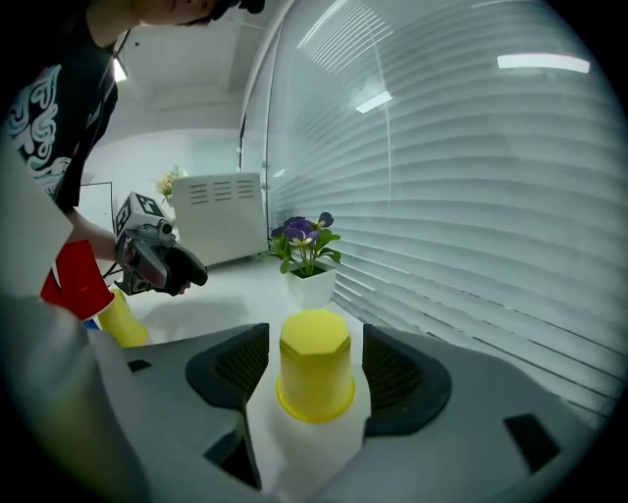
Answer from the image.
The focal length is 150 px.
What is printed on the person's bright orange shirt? The shirt is black, with a pale swirling design.
Compute the depth of the surface at x=414, y=297 in camera coordinates. 156 mm
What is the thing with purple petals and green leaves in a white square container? It is a potted plant with purple flowers.
Compute the depth of the upturned yellow cup at x=316, y=365 in camera coordinates. 75 mm
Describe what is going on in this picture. A gripper's two dark jaws are on either side of a yellow cup above a white surface, seen through a fisheye lens. To the left, a person in a dark shirt has another gripper device near red and yellow cups. A potted flower stands farther back, beside a glass partition with white blinds.
distance the upturned yellow cup at x=316, y=365 and the surface at x=423, y=301 145 mm
